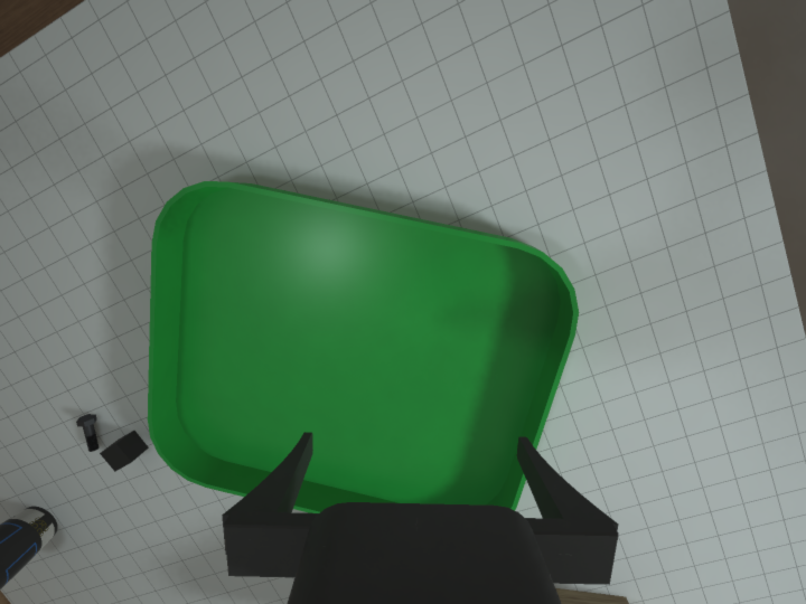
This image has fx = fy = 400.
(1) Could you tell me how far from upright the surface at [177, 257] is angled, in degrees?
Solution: 2
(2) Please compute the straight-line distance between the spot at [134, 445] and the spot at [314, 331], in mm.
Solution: 199
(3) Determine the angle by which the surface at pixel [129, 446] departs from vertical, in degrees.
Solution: 0
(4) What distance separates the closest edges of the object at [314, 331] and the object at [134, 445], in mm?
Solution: 41
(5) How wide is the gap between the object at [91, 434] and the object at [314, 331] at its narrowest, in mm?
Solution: 73
